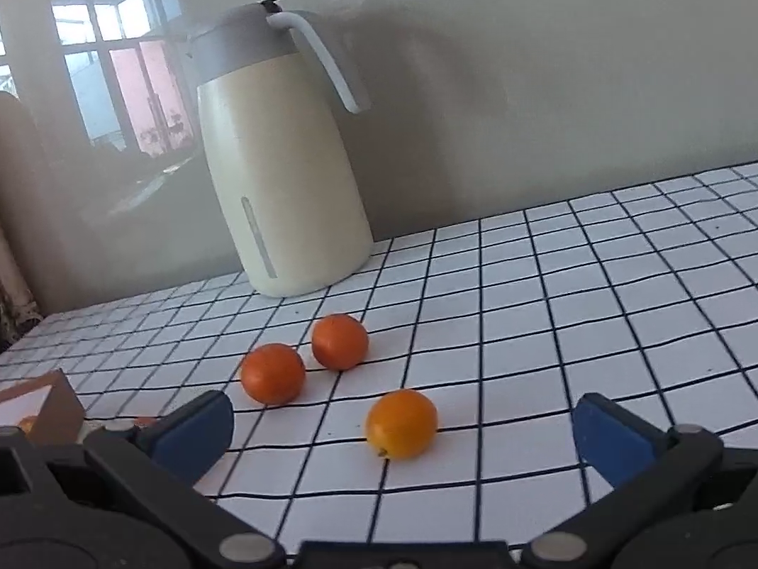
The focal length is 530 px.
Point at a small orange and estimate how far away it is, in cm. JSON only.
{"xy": [340, 342], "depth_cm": 33.6}
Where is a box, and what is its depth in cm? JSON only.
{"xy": [61, 418], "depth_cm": 32.6}
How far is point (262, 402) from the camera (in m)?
0.32
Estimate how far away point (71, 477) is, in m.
0.07
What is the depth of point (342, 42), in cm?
52.3
